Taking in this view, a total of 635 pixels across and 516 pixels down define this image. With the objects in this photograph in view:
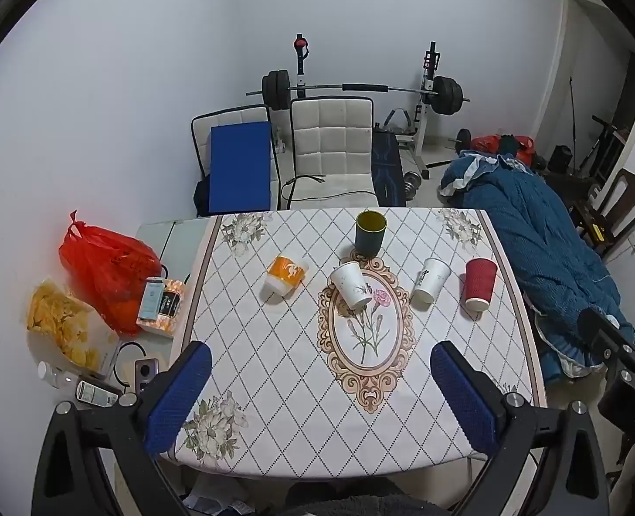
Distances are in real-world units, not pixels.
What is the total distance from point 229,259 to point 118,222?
42.6 cm

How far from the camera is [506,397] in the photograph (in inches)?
2.47

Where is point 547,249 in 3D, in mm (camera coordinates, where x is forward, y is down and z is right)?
(1054, -54, 1259)

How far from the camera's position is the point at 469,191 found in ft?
5.160

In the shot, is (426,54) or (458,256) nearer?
(458,256)

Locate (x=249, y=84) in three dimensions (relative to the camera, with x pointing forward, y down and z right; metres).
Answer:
(1.891, -1.498, -0.588)

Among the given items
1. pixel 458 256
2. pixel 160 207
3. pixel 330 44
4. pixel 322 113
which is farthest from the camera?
pixel 330 44

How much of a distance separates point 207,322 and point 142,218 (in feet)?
1.755

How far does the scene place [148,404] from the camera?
65mm

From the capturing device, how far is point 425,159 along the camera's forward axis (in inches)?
88.34

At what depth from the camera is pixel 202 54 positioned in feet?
3.492

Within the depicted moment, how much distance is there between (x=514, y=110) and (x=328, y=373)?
307.4 cm

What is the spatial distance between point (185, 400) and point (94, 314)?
62.4cm

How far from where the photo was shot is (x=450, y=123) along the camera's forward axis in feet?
7.192

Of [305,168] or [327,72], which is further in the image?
[327,72]

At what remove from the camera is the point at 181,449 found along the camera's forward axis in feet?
1.318

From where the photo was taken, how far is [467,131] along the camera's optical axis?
7.027 ft

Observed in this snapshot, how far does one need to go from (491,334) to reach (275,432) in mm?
538

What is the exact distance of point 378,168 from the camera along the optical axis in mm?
1855

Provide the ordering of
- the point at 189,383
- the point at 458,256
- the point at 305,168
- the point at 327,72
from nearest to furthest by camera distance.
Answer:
the point at 189,383 → the point at 458,256 → the point at 305,168 → the point at 327,72

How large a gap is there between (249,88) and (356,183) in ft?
4.799

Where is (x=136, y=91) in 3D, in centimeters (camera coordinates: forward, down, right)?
(64.9, -60.0, -65.1)

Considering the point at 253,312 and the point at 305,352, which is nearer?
the point at 305,352
